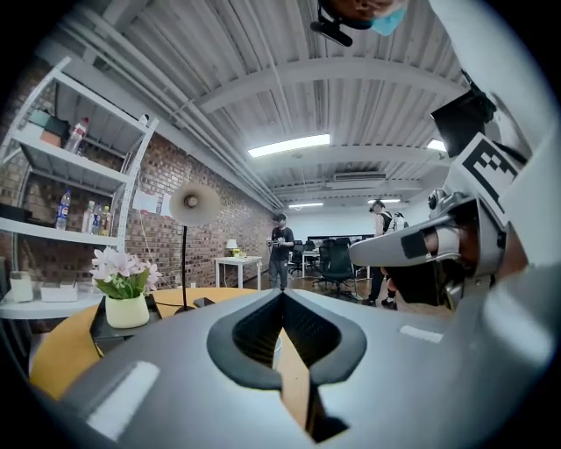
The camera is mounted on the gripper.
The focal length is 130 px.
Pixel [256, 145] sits 237 centimetres from the camera.
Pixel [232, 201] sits 279 centimetres from the camera.
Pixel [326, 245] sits 273 centimetres from the camera.
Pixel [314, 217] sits 490 centimetres from the camera.
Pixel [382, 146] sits 203 centimetres from the camera.
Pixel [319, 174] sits 350 centimetres from the camera.
